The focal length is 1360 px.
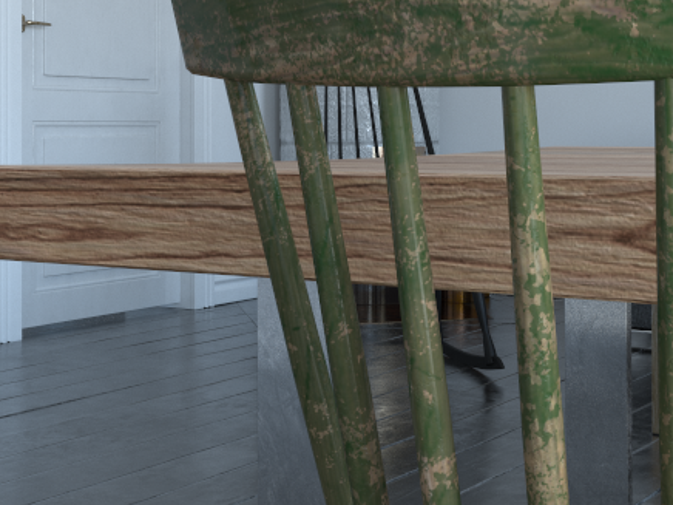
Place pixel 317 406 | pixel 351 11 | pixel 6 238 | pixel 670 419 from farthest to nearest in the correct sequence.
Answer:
pixel 6 238 > pixel 317 406 > pixel 351 11 > pixel 670 419

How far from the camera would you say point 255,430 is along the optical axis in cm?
344

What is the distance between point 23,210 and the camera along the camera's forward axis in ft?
3.03

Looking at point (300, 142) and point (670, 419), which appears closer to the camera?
point (670, 419)

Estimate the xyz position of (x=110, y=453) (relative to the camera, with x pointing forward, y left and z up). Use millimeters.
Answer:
(3219, 514, -454)

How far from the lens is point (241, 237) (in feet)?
2.68

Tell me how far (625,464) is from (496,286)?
0.95m

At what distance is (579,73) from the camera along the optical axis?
557 millimetres

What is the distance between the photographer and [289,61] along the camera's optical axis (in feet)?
2.17

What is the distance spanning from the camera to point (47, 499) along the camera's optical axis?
284 cm

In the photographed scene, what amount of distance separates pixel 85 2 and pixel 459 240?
467 centimetres

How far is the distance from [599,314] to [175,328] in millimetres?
3678

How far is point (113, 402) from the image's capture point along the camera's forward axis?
12.5 feet

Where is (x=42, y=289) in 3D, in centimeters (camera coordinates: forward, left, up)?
(511, 107, -13)

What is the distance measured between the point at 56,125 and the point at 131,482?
8.01ft

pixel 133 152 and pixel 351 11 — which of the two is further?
pixel 133 152

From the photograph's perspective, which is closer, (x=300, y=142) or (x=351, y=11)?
(x=351, y=11)

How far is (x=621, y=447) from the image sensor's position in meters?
1.61

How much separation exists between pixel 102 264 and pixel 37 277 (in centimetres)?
432

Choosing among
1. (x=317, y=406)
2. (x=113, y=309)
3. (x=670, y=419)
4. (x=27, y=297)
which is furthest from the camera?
(x=113, y=309)

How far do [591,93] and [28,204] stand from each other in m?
5.05

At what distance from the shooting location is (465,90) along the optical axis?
6.10m

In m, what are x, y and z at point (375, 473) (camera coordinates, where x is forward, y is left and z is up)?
(0.71, -0.02, -0.11)
